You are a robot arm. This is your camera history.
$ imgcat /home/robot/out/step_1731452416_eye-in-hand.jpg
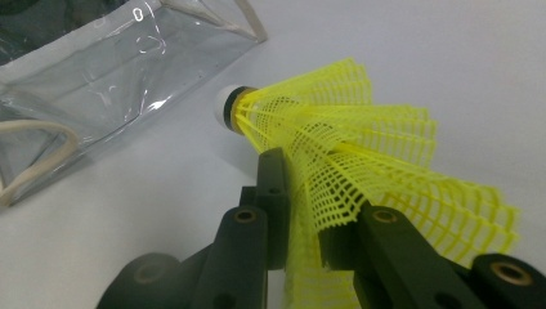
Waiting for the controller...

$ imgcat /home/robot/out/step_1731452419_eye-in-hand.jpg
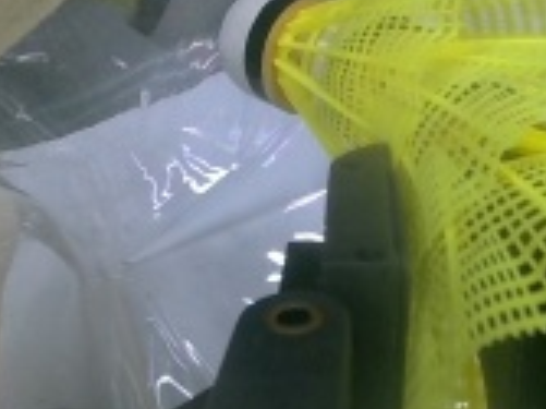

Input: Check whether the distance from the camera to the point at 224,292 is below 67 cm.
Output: yes
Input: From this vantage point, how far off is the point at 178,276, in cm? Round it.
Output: 28 cm
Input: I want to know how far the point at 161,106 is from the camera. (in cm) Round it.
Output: 33 cm
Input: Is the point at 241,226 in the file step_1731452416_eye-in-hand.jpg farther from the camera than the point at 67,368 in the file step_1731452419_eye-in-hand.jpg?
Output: no
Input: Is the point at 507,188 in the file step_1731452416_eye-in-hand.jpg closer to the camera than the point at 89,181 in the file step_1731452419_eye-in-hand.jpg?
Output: yes
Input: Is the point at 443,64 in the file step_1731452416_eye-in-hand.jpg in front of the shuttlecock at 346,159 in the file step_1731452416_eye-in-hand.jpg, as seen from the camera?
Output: no
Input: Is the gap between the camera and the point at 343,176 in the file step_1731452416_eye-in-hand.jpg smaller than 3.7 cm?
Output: no
